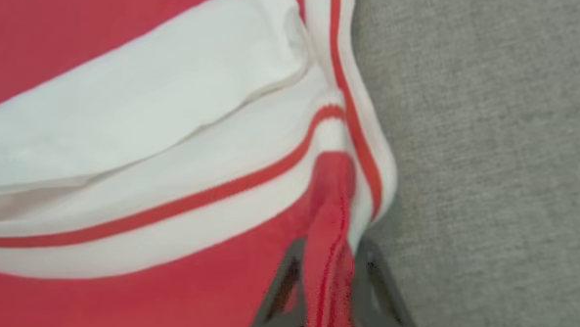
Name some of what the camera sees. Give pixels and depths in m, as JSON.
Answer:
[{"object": "striped sleeve", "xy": [125, 162], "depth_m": 0.139}]

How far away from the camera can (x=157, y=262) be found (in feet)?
0.442

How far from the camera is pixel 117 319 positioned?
0.446 feet

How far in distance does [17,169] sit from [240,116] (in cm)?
6.5

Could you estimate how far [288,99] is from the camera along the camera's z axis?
0.133 metres

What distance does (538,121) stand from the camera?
0.400ft

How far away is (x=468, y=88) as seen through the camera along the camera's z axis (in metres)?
0.132

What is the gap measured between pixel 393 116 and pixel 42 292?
0.117 metres

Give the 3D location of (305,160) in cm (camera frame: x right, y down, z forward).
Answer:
(0.4, -0.1, 12.3)

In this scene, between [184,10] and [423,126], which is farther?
[184,10]

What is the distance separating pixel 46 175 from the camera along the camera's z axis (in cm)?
13.9

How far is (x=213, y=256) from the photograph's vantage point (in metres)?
0.130

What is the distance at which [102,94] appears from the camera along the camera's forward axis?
149mm

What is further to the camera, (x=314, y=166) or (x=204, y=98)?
(x=204, y=98)

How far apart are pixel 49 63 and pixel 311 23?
10.2cm

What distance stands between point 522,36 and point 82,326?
15.0 centimetres

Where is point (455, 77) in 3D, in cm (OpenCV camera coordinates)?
(4.6, -2.4, 13.4)
